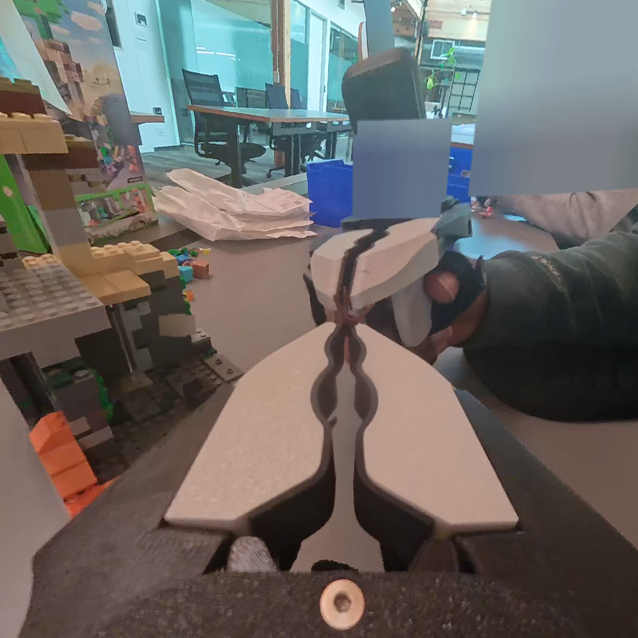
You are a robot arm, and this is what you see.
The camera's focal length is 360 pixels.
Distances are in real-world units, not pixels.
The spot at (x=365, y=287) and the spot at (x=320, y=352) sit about 4.0 centimetres from each other.
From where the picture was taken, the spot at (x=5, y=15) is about 34.4 centimetres away.
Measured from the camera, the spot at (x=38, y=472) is 21.0 centimetres away.
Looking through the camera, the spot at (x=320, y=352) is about 10.8 centimetres away.
